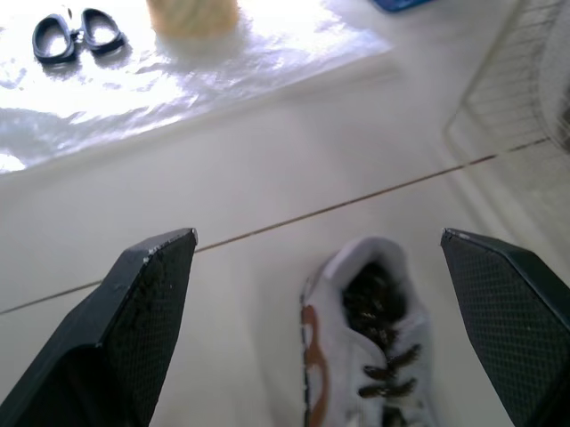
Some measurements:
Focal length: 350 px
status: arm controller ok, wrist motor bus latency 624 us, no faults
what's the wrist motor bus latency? 624 us
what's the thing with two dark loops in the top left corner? a pair of scissors
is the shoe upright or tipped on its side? upright
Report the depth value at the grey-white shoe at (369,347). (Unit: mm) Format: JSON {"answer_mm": 174}
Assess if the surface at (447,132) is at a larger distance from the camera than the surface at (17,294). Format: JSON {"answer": true}
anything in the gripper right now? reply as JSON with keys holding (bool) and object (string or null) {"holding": false, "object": null}
